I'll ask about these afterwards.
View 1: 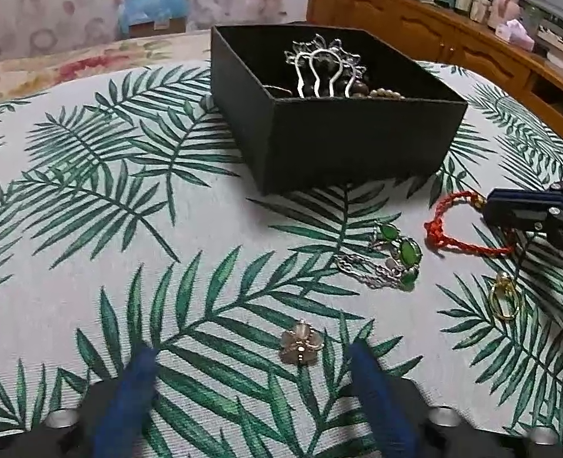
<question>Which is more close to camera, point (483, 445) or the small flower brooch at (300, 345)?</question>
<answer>point (483, 445)</answer>
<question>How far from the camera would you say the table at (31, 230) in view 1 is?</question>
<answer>roughly 154 mm</answer>
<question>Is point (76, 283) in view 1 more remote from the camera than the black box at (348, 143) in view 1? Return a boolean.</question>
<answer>false</answer>
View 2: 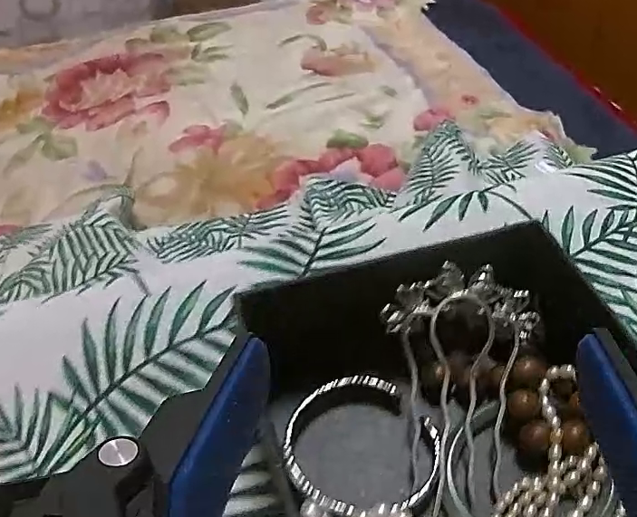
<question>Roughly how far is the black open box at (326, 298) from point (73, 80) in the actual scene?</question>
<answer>roughly 1038 mm</answer>
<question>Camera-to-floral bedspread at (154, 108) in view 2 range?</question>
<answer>roughly 942 mm</answer>
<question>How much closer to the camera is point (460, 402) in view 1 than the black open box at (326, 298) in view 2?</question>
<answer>84 mm</answer>
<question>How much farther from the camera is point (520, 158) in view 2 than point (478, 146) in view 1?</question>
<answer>476 mm</answer>
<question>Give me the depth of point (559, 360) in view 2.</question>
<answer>roughly 217 mm</answer>
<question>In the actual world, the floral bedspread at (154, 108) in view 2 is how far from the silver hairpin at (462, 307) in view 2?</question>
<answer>roughly 856 mm</answer>
